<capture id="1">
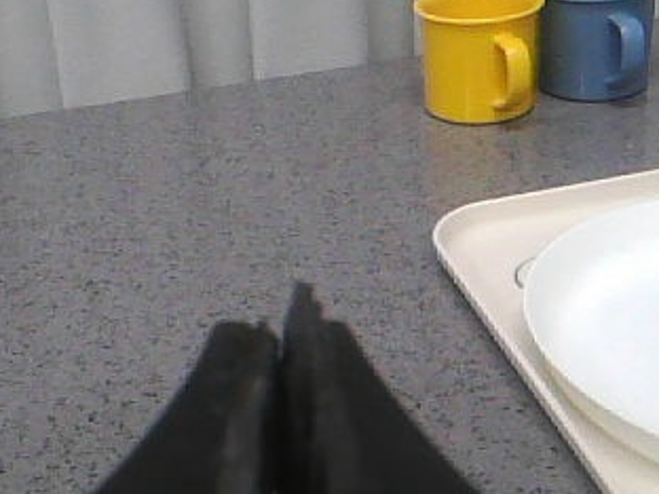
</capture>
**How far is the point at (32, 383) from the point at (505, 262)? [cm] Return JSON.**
{"result_cm": 21.6}

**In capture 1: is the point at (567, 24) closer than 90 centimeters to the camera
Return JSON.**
{"result": true}

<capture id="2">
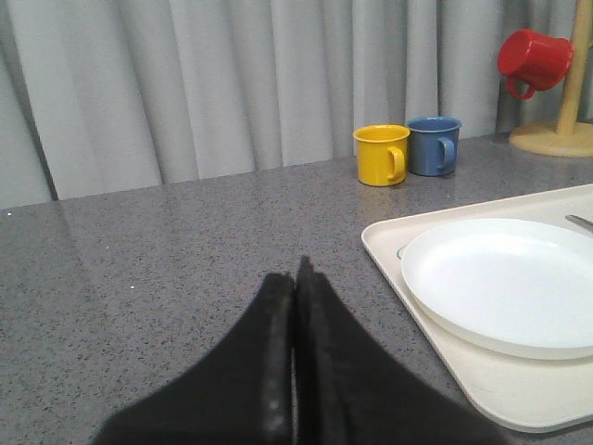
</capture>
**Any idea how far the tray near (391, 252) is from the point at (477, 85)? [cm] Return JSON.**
{"result_cm": 42.4}

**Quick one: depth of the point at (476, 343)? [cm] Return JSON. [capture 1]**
{"result_cm": 43.2}

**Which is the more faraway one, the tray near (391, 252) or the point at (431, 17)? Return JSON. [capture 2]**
{"result": "point at (431, 17)"}

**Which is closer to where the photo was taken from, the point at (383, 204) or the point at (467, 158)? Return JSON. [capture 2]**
{"result": "point at (383, 204)"}

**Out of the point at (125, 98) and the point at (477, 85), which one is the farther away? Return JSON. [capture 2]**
{"result": "point at (477, 85)"}

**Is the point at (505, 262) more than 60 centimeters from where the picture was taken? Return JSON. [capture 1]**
{"result": false}

